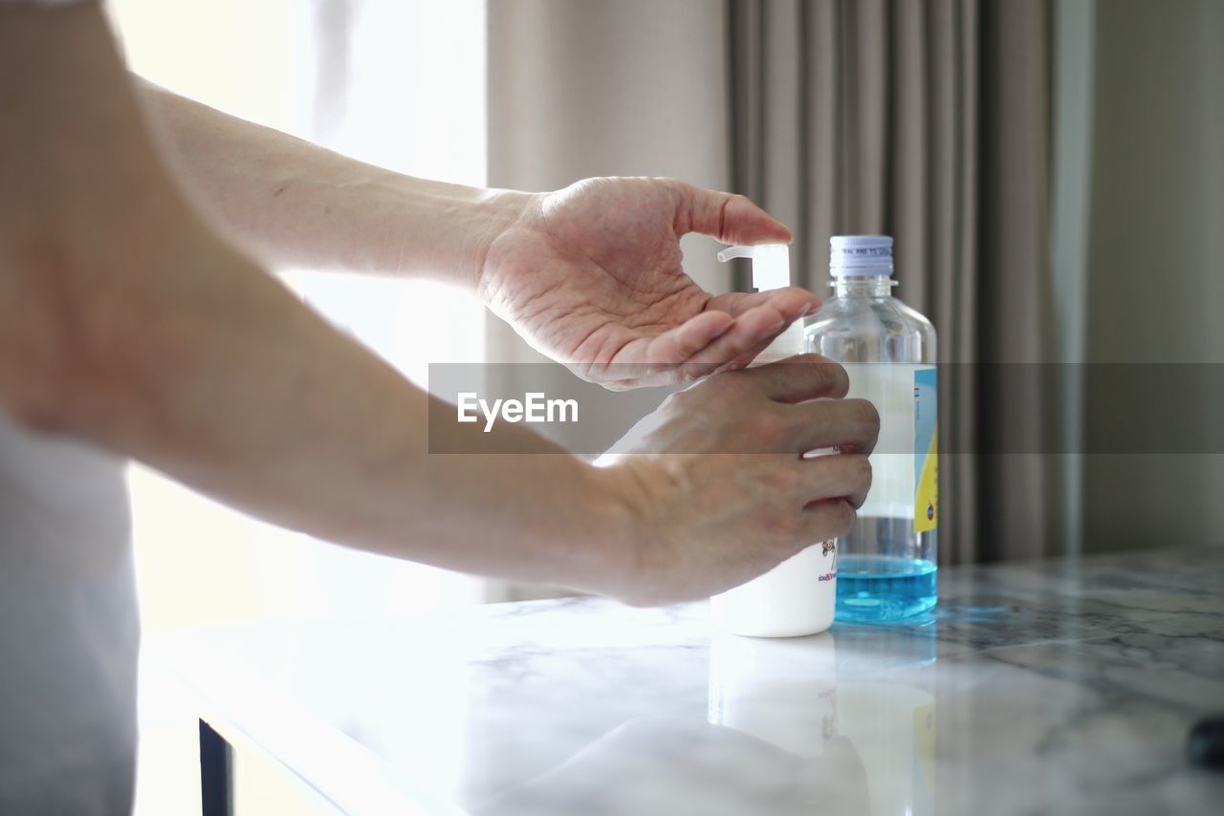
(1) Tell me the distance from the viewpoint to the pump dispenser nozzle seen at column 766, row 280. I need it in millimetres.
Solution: 857 millimeters
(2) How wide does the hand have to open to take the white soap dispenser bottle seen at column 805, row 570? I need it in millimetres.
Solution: 70 millimeters
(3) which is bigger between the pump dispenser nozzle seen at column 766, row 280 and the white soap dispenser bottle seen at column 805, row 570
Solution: the white soap dispenser bottle
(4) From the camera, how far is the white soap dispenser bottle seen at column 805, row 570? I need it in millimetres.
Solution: 850 millimeters
